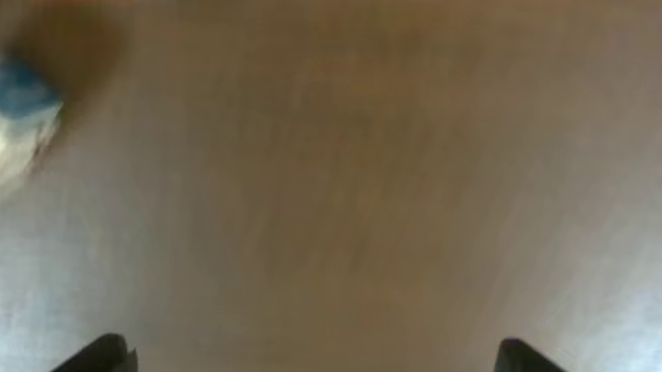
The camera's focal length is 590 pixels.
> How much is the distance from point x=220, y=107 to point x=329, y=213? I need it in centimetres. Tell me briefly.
Straight-line distance, point x=220, y=107 to point x=329, y=213: 4.7 cm.
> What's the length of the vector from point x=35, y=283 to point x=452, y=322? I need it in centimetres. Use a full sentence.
The distance of point x=35, y=283 from point x=452, y=322 is about 14.6 cm.
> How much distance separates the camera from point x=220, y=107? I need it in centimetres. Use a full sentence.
Looking through the camera, point x=220, y=107 is about 17.9 cm away.
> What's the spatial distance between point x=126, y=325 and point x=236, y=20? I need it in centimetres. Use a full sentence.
The estimated distance from point x=236, y=20 to point x=126, y=325 is 11.6 cm.
